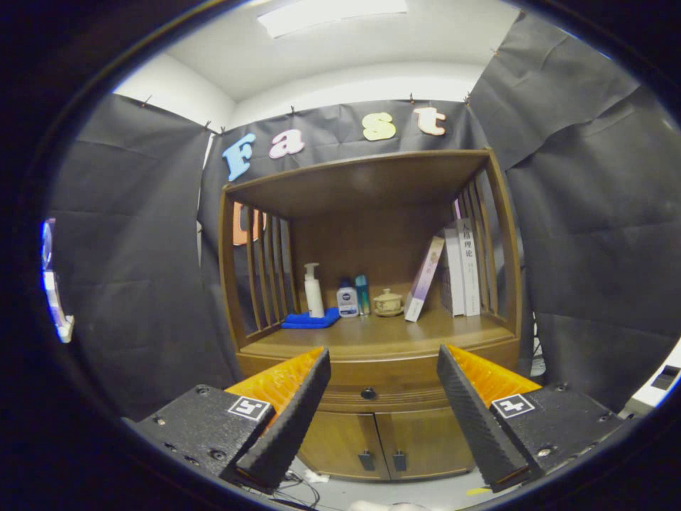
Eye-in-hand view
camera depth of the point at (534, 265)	71.0 cm
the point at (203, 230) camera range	120.9 cm
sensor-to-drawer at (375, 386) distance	32.7 cm
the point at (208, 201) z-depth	122.3 cm
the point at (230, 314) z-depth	40.6 cm
